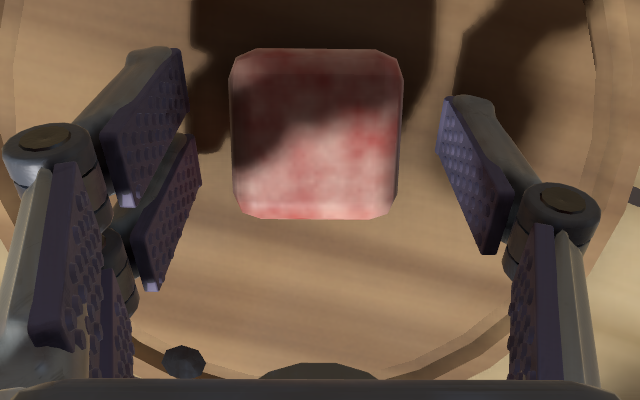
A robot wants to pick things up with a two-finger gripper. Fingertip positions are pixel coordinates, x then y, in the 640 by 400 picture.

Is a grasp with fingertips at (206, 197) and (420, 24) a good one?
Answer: Yes

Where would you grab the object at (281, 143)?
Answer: [[205, 121], [425, 122]]

